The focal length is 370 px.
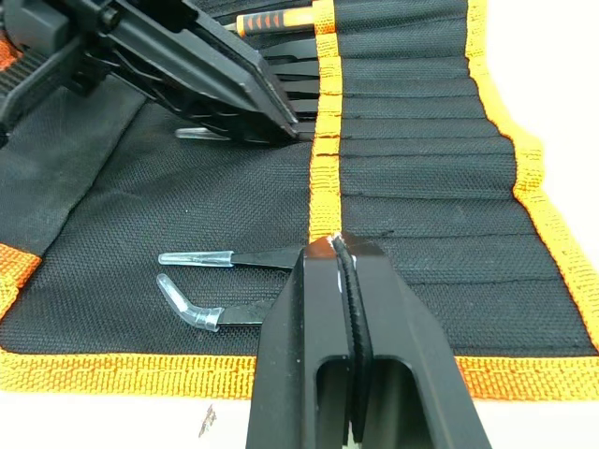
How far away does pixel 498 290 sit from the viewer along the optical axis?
10.1cm

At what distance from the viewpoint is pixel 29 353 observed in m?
0.099

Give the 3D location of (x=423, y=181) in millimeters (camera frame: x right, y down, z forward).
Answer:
(40, -13, 125)

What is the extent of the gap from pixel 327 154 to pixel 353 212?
1.09 inches

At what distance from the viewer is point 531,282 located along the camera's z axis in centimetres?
10.2

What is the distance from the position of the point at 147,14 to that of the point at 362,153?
3.74 inches

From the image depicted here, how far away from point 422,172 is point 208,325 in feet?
0.274

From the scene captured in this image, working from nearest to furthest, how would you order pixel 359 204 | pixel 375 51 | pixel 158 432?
pixel 158 432 < pixel 359 204 < pixel 375 51

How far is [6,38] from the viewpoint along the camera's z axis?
0.422 feet

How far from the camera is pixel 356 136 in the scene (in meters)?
0.140

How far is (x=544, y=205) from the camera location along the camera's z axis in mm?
117

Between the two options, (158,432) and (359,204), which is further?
(359,204)

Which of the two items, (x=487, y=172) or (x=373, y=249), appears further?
(x=487, y=172)

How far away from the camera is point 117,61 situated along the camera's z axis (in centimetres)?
13.1

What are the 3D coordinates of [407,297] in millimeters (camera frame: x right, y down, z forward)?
(20, 15, 71)

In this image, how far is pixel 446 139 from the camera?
0.131 m

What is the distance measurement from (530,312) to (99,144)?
0.162 m

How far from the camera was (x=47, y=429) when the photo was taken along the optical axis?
0.287ft

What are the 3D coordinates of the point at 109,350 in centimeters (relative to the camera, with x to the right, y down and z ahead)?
(-5.2, 3.5, 9.8)

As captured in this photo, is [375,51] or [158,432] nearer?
[158,432]

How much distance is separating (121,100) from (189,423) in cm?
14.0

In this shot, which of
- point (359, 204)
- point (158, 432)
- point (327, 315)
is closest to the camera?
point (327, 315)

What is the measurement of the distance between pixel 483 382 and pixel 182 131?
0.452ft
